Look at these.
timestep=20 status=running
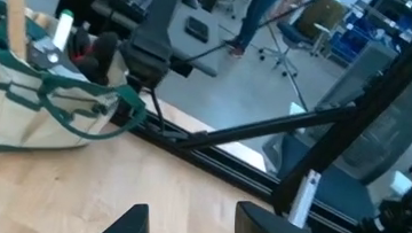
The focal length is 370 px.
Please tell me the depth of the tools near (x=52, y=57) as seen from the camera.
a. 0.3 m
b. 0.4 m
b
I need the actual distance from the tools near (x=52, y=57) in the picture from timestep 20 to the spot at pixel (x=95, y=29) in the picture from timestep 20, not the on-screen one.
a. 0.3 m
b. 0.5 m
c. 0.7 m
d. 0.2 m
b
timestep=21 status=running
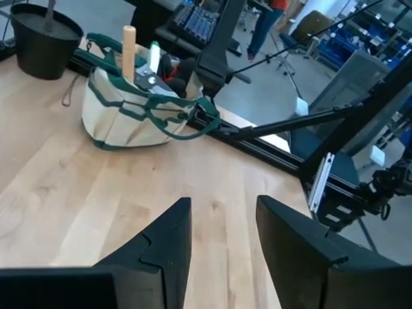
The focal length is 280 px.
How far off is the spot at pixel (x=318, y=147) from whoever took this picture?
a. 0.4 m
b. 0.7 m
b
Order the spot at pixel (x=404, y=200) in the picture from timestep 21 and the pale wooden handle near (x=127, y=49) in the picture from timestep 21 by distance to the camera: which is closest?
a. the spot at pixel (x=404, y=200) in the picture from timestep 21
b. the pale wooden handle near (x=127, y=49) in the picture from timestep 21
b
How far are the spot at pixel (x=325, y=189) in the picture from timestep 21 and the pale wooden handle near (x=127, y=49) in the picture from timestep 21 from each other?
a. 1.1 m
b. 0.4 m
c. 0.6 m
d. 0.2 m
c
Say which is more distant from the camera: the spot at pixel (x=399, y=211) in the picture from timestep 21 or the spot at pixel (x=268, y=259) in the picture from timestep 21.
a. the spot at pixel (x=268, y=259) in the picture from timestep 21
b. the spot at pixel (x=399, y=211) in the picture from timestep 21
b
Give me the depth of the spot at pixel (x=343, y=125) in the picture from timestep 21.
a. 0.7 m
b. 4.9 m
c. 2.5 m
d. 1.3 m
a
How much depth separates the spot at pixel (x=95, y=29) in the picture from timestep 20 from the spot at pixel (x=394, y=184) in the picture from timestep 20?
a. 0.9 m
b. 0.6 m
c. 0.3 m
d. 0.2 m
a
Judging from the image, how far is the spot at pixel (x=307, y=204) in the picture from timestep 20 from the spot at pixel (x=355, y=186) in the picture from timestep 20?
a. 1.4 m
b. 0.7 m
a
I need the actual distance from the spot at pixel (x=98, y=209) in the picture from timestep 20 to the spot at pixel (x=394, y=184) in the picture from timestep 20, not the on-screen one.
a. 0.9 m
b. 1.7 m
b
